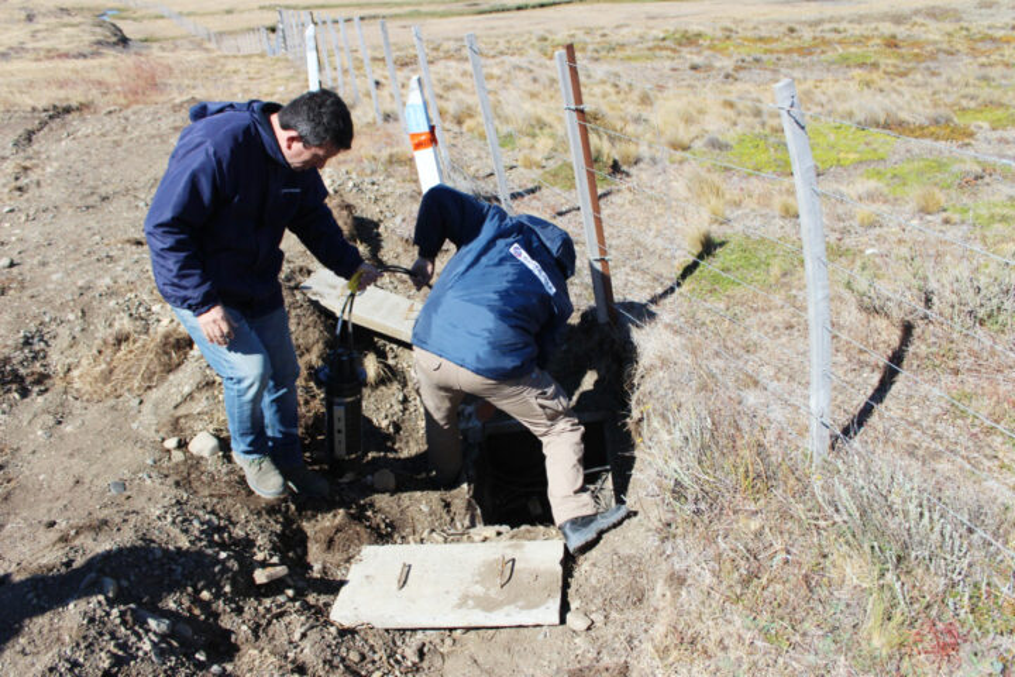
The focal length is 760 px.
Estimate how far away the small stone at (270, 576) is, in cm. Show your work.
Endpoints: (252, 578), (288, 571)
Physical span ≈ 15.6 cm
Span in pixels = √((288 − 252)² + (578 − 571)²) = 37 px
Distance = focal length × physical span / span in pixels = 760 × 15.6 / 37 = 320.4 cm
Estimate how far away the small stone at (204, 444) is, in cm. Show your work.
Endpoints: (187, 445), (220, 445)
Physical span ≈ 17.1 cm
Span in pixels = 220 − 187 = 33 px
Distance = focal length × physical span / span in pixels = 760 × 17.1 / 33 = 393.8 cm
